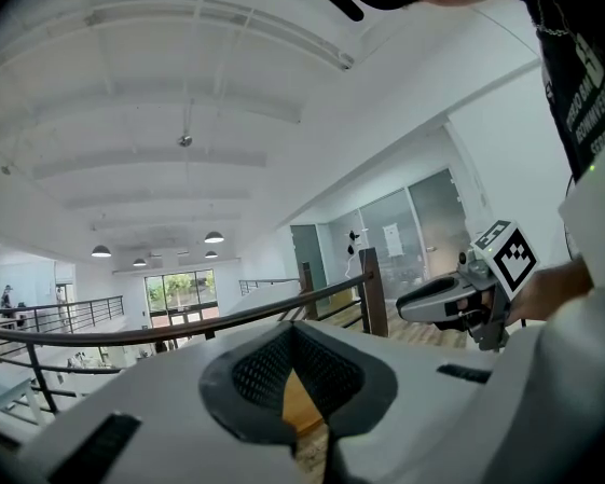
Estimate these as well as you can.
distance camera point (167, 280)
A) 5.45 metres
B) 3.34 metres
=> A
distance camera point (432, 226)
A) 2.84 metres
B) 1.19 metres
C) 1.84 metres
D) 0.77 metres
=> A
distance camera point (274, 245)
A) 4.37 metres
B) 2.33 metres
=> A
